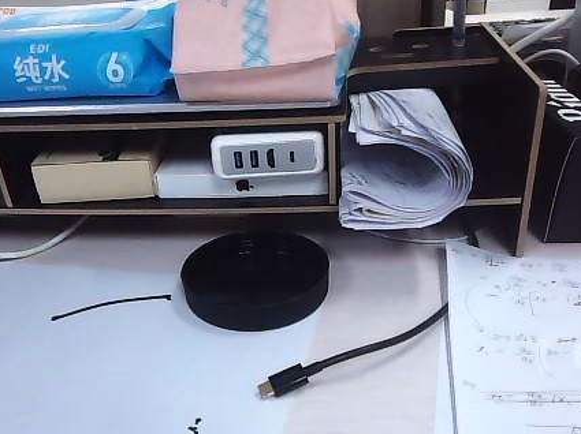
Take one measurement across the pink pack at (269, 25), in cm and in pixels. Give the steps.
True size ~ 13.0 cm
Opposite edges: (174, 25), (360, 25)
Size in pixels = 360 - 174 = 186 px
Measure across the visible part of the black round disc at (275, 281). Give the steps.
True size ~ 9.8 cm
Opposite edges: (181, 281), (328, 281)
Size in pixels = 328 - 181 = 147 px
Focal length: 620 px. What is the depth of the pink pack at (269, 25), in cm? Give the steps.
Distance = focal length * true size / size in pixels = 620 * 13.0 / 186 = 43.3 cm
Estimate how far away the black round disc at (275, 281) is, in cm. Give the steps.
Distance = focal length * true size / size in pixels = 620 * 9.8 / 147 = 41.3 cm
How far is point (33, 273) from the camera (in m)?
0.468
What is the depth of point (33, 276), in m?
0.466
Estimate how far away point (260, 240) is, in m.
0.452
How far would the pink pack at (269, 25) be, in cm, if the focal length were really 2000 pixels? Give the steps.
Distance = focal length * true size / size in pixels = 2000 * 13.0 / 186 = 139.8 cm
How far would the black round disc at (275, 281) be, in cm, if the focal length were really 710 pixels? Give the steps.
Distance = focal length * true size / size in pixels = 710 * 9.8 / 147 = 47.3 cm
